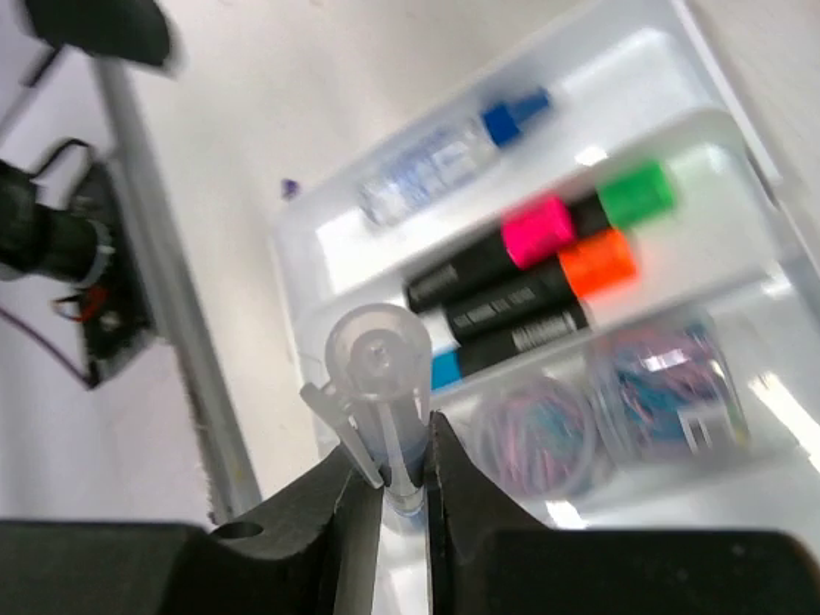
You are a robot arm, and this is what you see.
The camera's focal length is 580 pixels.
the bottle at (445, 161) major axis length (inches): 5.1
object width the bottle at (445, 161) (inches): 1.4
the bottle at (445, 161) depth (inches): 13.4
